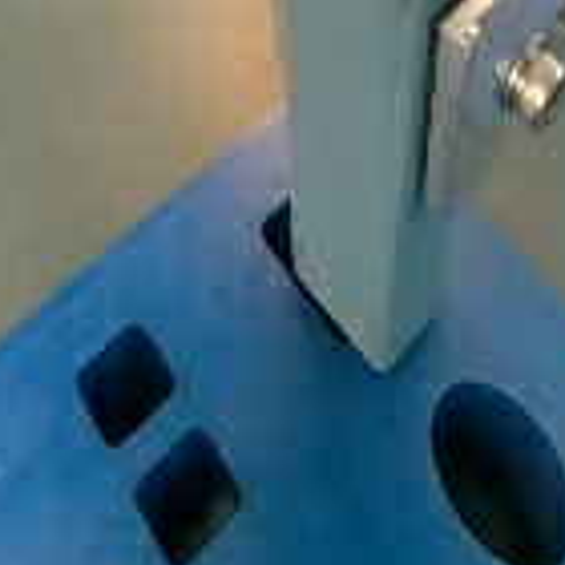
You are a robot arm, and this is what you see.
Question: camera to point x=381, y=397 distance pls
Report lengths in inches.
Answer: 7.2 in

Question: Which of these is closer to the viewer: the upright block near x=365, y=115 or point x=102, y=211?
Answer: The upright block near x=365, y=115

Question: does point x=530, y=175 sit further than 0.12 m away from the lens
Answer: Yes

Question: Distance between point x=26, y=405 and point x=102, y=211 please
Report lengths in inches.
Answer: 3.8 in

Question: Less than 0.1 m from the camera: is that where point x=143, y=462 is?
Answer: No

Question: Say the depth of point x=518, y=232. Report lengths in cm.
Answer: 25.7 cm

